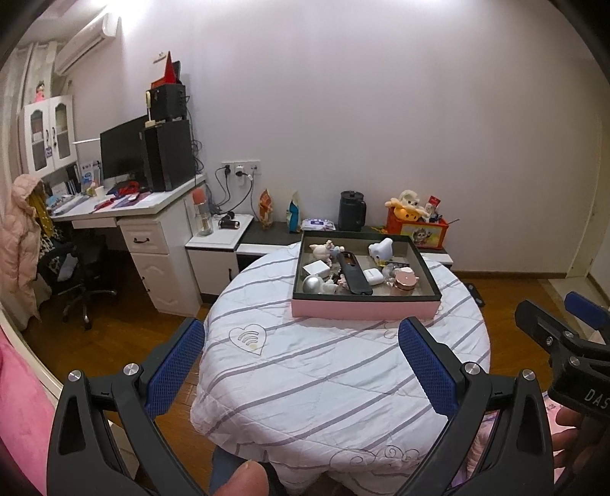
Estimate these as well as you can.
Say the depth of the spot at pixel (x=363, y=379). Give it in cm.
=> 30.4 centimetres
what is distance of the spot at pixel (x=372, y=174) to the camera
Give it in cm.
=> 125.9 centimetres
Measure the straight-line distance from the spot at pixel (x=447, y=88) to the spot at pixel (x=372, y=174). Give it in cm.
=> 75.2 centimetres
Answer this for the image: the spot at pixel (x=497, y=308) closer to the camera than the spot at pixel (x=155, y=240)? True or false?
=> False
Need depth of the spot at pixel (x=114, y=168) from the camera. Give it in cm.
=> 119.1 centimetres
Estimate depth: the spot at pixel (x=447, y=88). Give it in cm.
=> 90.4 centimetres
